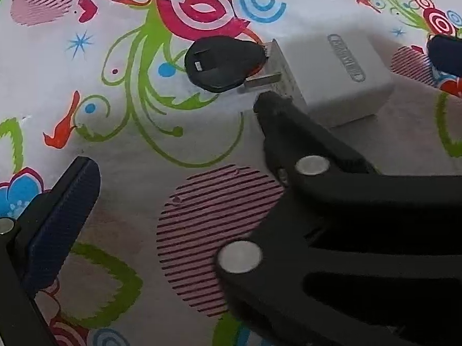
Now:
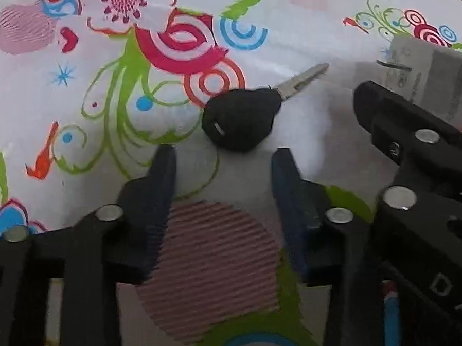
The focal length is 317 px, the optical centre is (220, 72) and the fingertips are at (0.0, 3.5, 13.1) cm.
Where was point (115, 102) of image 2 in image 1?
[136, 68]
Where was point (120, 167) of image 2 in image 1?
[143, 134]
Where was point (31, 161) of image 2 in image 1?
[49, 130]
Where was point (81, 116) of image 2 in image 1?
[101, 83]
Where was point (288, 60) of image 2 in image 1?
[307, 33]
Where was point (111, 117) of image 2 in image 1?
[133, 83]
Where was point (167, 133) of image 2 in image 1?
[190, 99]
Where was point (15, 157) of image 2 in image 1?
[32, 126]
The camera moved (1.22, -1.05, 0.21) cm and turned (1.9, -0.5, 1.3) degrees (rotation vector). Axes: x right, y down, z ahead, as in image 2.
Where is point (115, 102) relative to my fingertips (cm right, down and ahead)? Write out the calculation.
In image 1: (136, 68)
Lens distortion: too large to triangulate
Estimated depth ~ 15.1 cm
Right of the camera ~ -5.2 cm
Down from the camera ~ 1.5 cm
Offset = (right, down, depth) - fingertips = (-5.2, 1.5, 15.1) - (0.0, 3.5, 13.1) = (-5.2, -2.0, 2.0) cm
Would the fingertips close on that exact spot? no
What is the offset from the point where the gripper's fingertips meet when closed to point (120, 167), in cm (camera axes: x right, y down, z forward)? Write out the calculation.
In image 1: (143, 134)
Lens distortion: too large to triangulate
Estimated depth ~ 12.9 cm
Right of the camera ~ -4.4 cm
Down from the camera ~ 4.2 cm
Offset = (right, down, depth) - fingertips = (-4.4, 4.2, 12.9) - (0.0, 3.5, 13.1) = (-4.4, 0.7, -0.2) cm
Would the fingertips close on that exact spot? maybe
